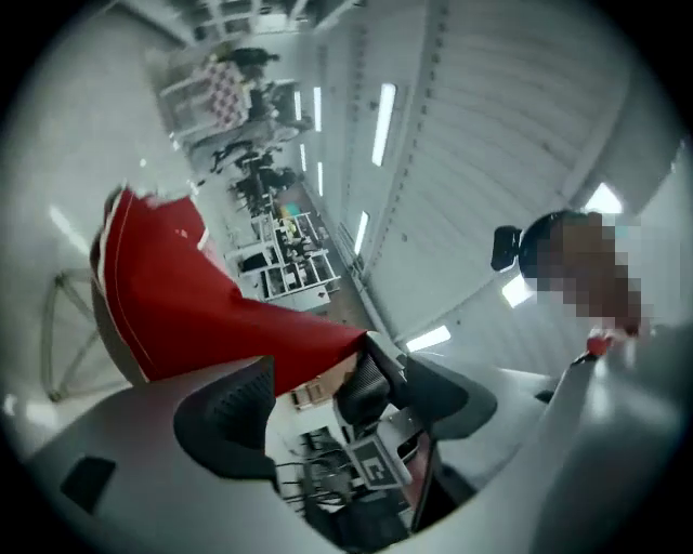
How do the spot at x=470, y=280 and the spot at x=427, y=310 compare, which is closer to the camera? spot at x=470, y=280
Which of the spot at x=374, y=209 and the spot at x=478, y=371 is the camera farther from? spot at x=374, y=209
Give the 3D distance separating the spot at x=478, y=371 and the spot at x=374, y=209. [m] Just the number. 3.67
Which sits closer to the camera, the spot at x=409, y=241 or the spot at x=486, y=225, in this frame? spot at x=486, y=225
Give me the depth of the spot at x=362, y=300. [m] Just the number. 4.63
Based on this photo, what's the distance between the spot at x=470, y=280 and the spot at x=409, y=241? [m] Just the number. 1.27
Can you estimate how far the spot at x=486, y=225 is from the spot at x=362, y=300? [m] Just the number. 3.59
